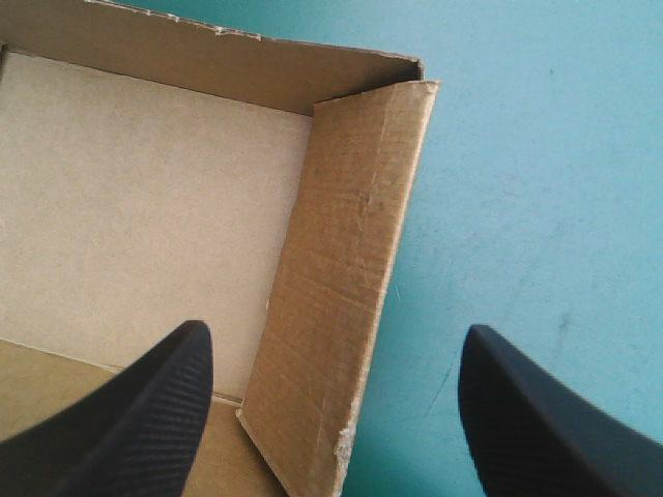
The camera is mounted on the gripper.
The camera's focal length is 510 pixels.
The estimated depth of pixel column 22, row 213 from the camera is 12.1 inches.
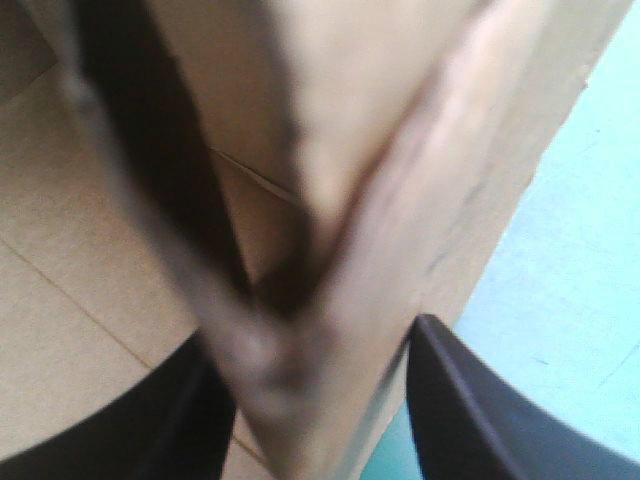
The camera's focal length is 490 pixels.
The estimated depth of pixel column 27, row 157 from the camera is 10.6 inches.
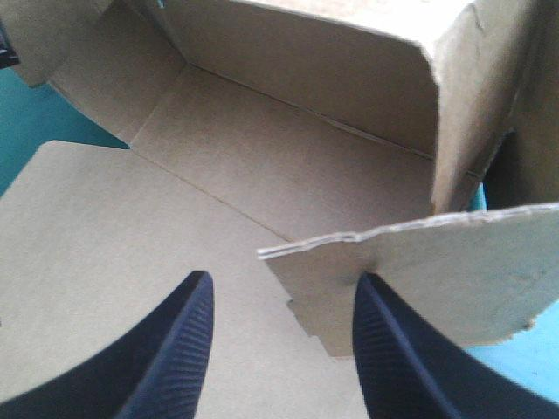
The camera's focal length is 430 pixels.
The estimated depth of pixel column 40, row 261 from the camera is 14.8 inches.
